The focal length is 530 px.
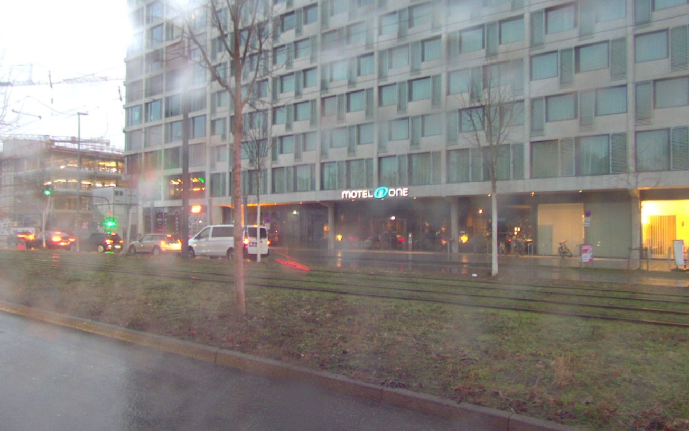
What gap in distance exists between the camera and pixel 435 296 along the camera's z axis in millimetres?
10354

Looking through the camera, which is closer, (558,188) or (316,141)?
(558,188)

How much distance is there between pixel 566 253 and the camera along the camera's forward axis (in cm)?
3597

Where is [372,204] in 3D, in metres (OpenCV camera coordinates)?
(2.31, -0.90, 45.58)

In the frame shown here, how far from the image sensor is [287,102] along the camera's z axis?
841 cm

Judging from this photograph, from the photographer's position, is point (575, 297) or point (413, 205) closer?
point (575, 297)

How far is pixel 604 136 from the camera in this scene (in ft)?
113

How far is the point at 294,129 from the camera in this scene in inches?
1893

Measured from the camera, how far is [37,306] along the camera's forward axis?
8.09m

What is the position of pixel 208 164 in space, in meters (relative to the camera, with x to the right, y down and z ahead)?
(-14.36, -5.26, 54.37)

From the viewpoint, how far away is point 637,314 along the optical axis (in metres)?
8.62

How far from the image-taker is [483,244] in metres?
38.8

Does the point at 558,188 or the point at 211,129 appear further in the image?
the point at 211,129

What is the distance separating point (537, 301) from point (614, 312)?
1436 millimetres

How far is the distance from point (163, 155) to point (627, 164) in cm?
4806

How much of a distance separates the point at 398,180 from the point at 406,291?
3131 cm

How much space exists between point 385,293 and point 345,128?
116ft

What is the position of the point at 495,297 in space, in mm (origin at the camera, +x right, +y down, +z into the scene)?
(2904, 1552, 10747)

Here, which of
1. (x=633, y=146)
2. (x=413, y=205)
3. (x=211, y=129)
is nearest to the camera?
(x=633, y=146)

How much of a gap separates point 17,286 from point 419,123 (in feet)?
110

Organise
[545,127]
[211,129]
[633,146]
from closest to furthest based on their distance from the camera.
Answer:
1. [633,146]
2. [545,127]
3. [211,129]

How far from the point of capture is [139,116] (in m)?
65.2

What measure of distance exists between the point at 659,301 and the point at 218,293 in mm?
8330
